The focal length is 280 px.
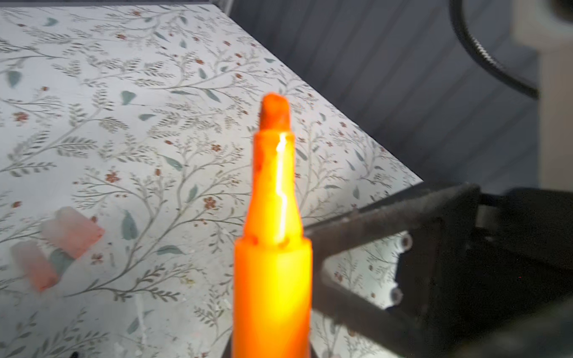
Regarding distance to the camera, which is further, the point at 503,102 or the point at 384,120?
the point at 384,120

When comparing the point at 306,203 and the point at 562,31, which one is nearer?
the point at 562,31

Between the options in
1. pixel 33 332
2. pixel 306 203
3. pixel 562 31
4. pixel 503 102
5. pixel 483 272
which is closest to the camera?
pixel 562 31

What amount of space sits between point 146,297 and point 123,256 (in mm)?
41

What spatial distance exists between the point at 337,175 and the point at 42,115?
15.90 inches

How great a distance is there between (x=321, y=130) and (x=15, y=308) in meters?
0.476

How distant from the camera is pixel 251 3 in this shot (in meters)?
0.714

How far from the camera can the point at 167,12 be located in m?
0.555

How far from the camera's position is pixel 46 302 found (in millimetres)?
204

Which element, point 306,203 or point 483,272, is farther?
point 306,203

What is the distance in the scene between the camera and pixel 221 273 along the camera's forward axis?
0.285m

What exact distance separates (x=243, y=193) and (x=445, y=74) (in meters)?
0.460

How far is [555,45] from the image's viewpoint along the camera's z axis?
3.45 inches

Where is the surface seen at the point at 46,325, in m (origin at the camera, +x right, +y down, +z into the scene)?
(-0.177, 0.100, 0.196)

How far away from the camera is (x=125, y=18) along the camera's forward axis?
1.556 feet

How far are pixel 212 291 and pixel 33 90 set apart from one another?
298 mm

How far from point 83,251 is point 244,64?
0.444 m

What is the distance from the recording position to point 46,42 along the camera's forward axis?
35.9 centimetres

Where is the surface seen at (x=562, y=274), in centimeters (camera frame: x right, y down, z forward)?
(7.9, 2.6, 8.8)

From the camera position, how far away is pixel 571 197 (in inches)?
3.50

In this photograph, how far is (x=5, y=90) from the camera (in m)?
0.290

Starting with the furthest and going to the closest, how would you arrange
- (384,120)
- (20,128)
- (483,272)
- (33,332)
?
(384,120) → (20,128) → (33,332) → (483,272)

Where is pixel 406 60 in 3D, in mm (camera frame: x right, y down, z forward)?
(240, -224, 592)
